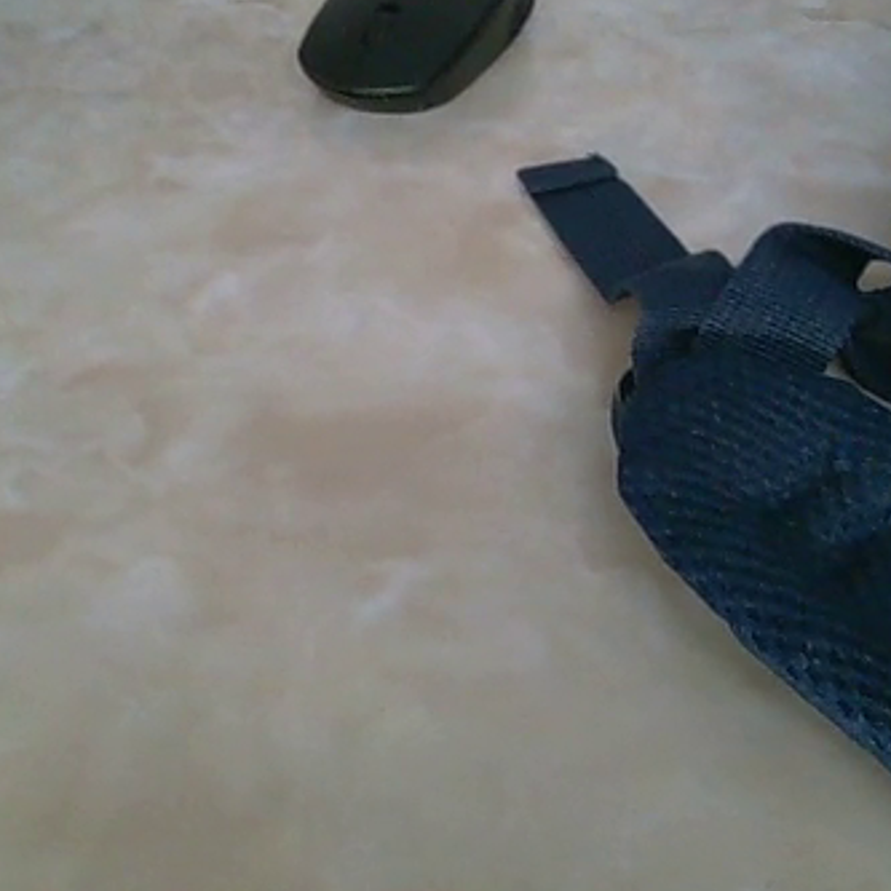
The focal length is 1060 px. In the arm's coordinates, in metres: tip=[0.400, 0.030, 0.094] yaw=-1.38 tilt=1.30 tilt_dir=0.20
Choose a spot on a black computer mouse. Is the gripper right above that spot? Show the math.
Black computer mouse: pixel (418, 17)
Where the gripper would land: below the image
Gap right in the image ≈ 0.001 m
Gap up in the image ≈ 0.280 m
Image right, in the arm's axes = (cos(yaw), sin(yaw)) = (cos(-1.38), sin(-1.38)) = (0.190, -0.982)
Image up, in the arm's axes = (-sin(yaw), cos(yaw)) = (0.982, 0.190)
Move = gap right · image right + gap up · image up = 0.001 · (0.190, -0.982) + 0.280 · (0.982, 0.190) = (0.275, 0.052) m
New position = tip + move = (0.400, 0.030) + (0.275, 0.052) = (0.675, 0.082) m
Distance to move = √(0.275² + 0.052²) = 0.280 m
Lined up (within 0.02 m)? 0.280 ≥ 0.02, so no
